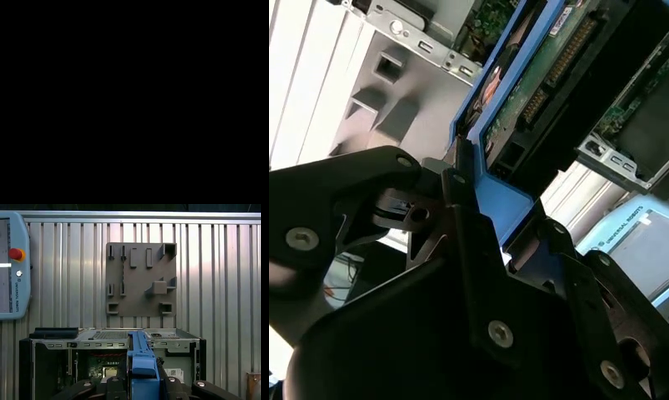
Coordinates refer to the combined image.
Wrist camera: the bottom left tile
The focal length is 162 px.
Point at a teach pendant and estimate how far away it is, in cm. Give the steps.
Pixel: (12, 265)
Edge pixels: (15, 212), (15, 319)
Apparent size = 319 - 212 = 107 px
Physical size ~ 29.0 cm
Distance = focal length * physical size / apparent size = 162 * 29.0 / 107 = 43.9 cm
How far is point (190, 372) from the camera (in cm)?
32.3
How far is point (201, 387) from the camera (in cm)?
10.1
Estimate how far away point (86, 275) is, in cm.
47.7
